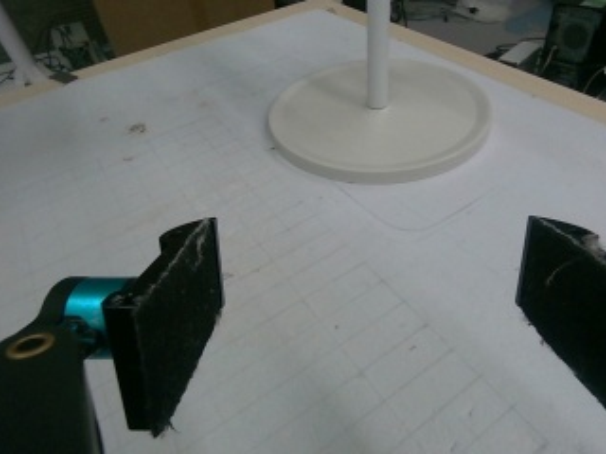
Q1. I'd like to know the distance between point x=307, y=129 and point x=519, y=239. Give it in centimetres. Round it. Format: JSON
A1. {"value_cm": 20}

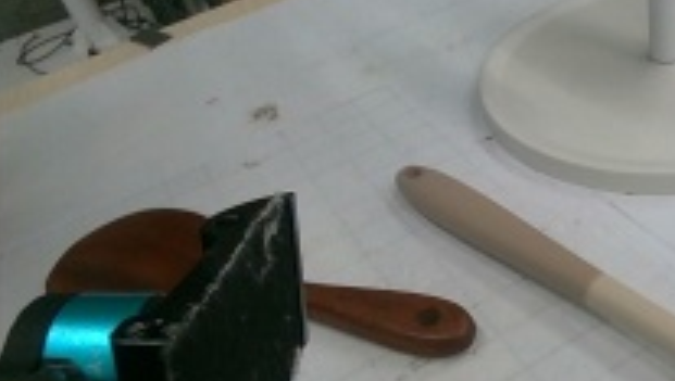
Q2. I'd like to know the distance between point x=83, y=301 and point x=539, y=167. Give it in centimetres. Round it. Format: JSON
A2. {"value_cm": 28}

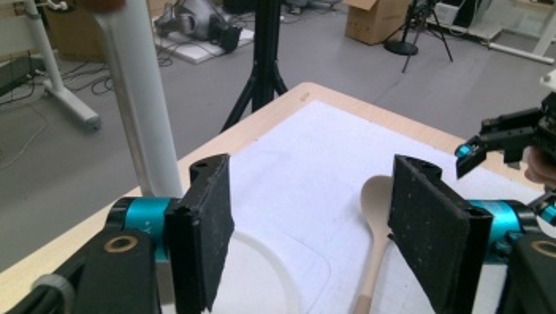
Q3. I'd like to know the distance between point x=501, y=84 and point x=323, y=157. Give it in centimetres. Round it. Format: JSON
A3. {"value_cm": 249}

